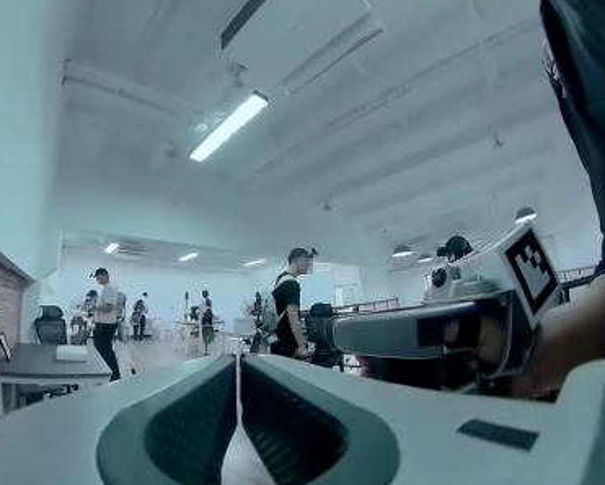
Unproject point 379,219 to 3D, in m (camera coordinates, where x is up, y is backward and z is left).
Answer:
(0.539, -6.075, -1.852)

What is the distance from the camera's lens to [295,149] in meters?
3.503

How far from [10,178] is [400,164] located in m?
4.946

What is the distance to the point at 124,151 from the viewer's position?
2512 millimetres

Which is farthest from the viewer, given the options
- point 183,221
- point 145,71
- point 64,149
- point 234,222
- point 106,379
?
point 234,222

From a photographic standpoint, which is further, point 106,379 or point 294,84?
point 294,84

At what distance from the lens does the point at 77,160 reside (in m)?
2.152

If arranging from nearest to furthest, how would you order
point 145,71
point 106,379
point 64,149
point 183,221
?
1. point 106,379
2. point 145,71
3. point 64,149
4. point 183,221

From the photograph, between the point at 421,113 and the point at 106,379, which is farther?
the point at 421,113

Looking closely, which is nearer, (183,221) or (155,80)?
(155,80)

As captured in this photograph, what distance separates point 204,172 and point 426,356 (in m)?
3.941

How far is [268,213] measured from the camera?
14.521 feet

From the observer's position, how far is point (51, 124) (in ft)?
3.713

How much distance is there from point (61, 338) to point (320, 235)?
4888 mm

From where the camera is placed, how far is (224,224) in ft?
12.277

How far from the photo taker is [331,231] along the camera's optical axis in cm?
577.8

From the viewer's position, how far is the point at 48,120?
1007 mm

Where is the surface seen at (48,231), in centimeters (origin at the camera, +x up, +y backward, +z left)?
(11.7, -183.7, 280.1)

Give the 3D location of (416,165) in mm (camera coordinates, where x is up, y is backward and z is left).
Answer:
(1346, -4388, -2093)

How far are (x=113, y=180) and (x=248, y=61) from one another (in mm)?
2361

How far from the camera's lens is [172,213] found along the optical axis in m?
3.106

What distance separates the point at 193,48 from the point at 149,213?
2.145 meters

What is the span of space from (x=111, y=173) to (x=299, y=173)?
9.762 ft
